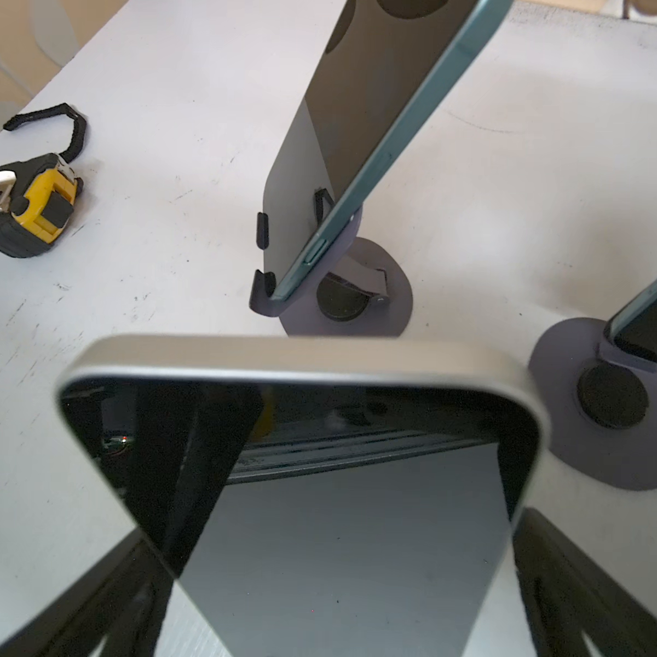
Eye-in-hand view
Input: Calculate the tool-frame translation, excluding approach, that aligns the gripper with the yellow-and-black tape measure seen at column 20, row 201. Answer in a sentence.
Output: The alignment correction needed for the yellow-and-black tape measure seen at column 20, row 201 in the tool frame is 21.8 centimeters to the left and 4.1 centimeters up.
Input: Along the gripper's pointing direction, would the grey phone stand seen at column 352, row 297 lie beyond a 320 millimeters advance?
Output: no
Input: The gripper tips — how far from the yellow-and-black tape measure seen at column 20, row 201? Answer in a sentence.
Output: The yellow-and-black tape measure seen at column 20, row 201 sits 29.6 centimeters from the gripper's fingertips.
